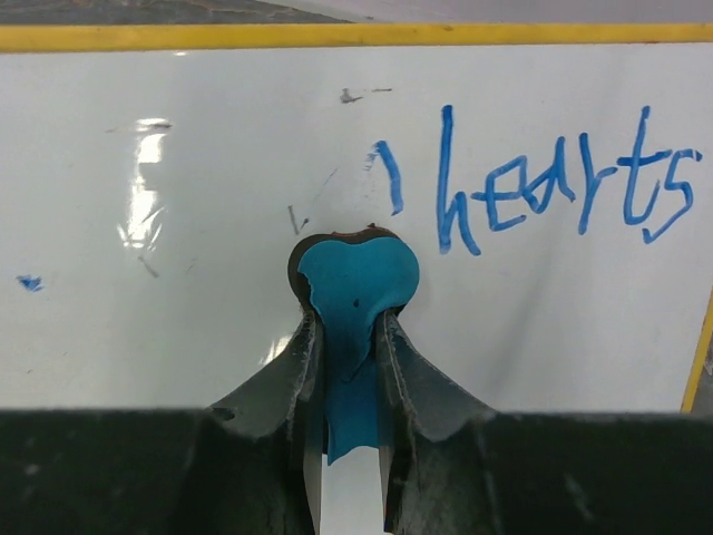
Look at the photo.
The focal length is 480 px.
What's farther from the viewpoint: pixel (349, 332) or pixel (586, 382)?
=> pixel (586, 382)
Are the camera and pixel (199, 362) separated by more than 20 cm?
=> Nope
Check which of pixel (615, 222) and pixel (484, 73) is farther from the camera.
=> pixel (615, 222)
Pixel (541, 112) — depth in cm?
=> 14.3
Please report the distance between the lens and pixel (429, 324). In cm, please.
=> 15.7
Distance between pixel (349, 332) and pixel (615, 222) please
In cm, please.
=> 9.8
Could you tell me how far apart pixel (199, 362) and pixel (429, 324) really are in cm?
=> 7.2
